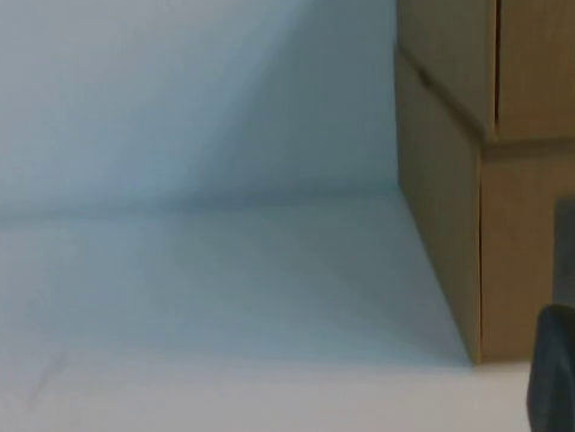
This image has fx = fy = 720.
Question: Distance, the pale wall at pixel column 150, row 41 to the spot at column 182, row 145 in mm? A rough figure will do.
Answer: 92 mm

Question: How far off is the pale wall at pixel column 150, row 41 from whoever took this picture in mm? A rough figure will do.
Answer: 600 mm

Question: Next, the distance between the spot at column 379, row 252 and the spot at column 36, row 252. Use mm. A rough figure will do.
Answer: 269 mm

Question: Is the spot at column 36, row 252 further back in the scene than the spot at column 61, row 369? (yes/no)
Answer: yes

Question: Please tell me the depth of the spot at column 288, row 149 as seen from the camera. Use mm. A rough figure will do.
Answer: 640 mm

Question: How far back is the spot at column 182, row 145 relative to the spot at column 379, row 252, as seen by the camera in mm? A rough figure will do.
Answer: 99 mm

